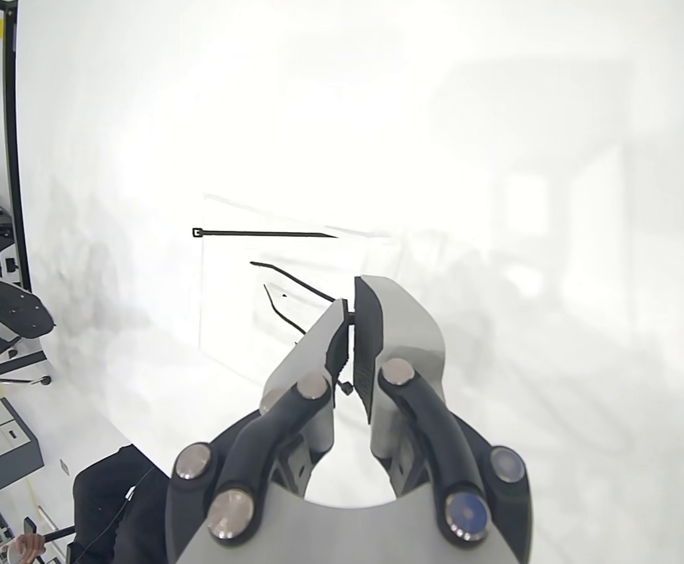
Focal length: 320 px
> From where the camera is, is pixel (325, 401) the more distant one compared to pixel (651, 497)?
No.
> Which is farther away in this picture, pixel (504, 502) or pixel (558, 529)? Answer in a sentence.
Comparing how far pixel (504, 502) and pixel (558, 529) are from the camera, the farther is pixel (558, 529).
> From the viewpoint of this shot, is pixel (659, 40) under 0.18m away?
Yes.
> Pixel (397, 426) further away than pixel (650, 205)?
No.
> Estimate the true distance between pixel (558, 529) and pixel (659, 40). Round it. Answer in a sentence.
The actual distance between pixel (558, 529) and pixel (659, 40) is close to 0.23m.
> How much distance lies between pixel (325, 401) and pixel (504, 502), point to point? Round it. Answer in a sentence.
Going straight from pixel (325, 401) to pixel (504, 502) covers 0.04m.
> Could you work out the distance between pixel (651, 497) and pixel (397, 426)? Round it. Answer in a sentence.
The distance from pixel (651, 497) to pixel (397, 426) is 0.15m.
